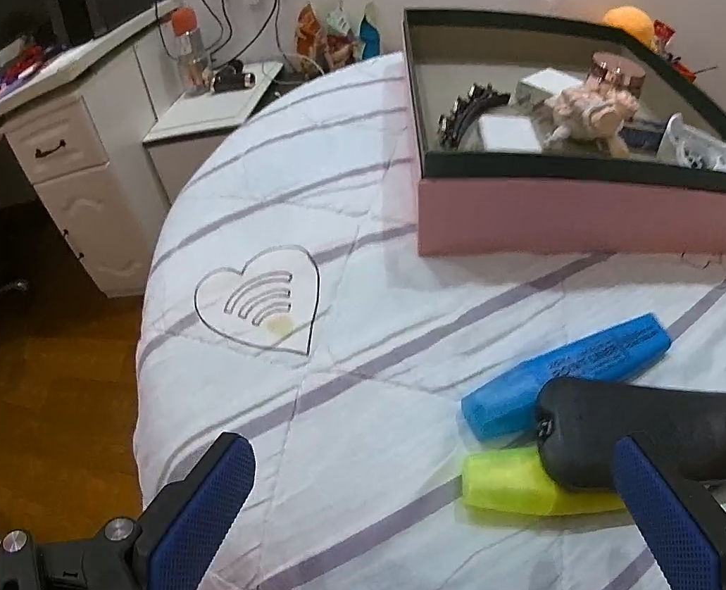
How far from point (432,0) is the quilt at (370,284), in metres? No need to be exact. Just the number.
1.14

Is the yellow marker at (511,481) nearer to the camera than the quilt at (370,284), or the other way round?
yellow marker

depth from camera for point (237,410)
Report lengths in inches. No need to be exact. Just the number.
7

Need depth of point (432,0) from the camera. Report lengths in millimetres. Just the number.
988

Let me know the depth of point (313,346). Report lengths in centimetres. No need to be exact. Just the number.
19

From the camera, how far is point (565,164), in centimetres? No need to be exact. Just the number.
18

